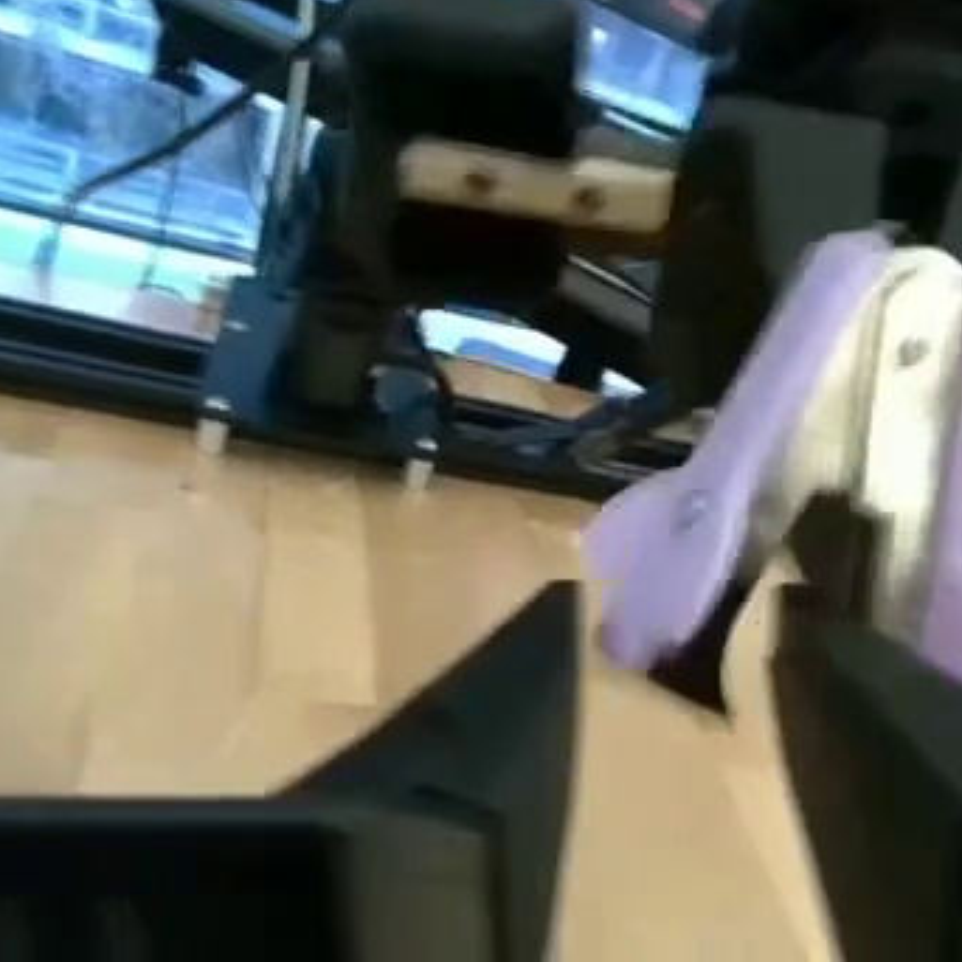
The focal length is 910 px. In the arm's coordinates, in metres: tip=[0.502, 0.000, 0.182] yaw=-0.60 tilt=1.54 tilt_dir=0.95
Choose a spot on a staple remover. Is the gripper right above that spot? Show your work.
Staple remover: pixel (834, 457)
Going straight down, the gripper lands at: (672, 623)
Offset right in the picture ~ 0.012 m
Offset up in the picture ~ 0.006 m
Picture right, in the arm's axes = (cos(yaw), sin(yaw)) = (cos(-0.60), sin(-0.60)) = (0.825, -0.565)
Picture up, in the arm's axes = (-sin(yaw), cos(yaw)) = (0.565, 0.825)
Move = offset right * picture right + offset up * picture up = 0.012 * (0.825, -0.565) + 0.006 * (0.565, 0.825) = (0.013, -0.002) m
Target = tip + move = (0.502, 0.000) + (0.013, -0.002) = (0.515, -0.002) m
Distance to move = sqrt(0.013**2 + (-0.002)**2) = 0.013 m
Lined up (within 0.02 m)? 0.013 < 0.02, so yes
